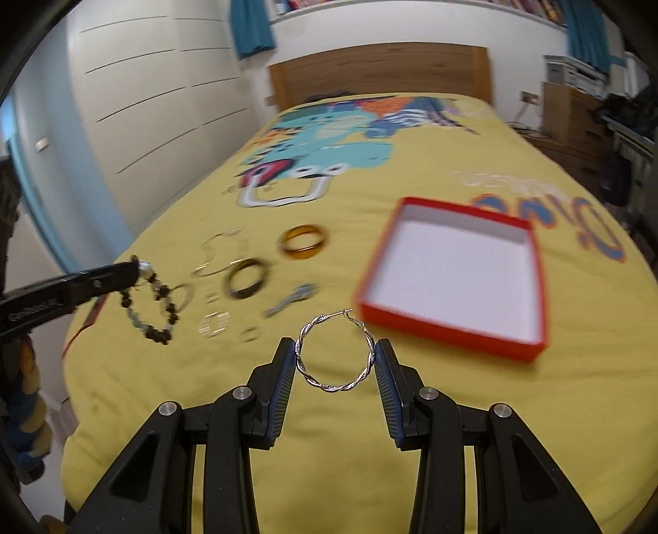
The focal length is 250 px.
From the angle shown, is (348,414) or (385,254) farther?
(385,254)

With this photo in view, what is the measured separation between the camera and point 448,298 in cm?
27.1

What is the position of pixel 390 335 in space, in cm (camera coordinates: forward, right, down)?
(25.4, 5.7, 5.7)

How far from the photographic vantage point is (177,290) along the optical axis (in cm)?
39.2

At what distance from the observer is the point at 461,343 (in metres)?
0.218

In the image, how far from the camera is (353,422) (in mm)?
200

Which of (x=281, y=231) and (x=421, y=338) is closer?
(x=421, y=338)

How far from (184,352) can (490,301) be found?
400 mm

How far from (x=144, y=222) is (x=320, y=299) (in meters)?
1.153

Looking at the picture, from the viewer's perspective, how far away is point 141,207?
92.2 cm

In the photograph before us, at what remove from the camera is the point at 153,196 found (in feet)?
3.233

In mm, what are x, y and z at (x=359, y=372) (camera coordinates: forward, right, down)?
(233, 23, 89)

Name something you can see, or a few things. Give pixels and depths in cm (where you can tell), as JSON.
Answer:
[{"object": "dark bangle", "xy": [249, 281]}, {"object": "twisted silver hoop earring", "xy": [335, 355]}, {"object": "box", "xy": [454, 279], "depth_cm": 28.6}, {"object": "bracelet", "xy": [154, 309]}]

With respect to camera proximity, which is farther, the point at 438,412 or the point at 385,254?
the point at 385,254

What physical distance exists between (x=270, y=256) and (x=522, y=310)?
1.187ft

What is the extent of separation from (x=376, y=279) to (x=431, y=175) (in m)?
0.334

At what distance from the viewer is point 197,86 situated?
105.5cm

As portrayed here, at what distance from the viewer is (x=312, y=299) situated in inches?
12.46
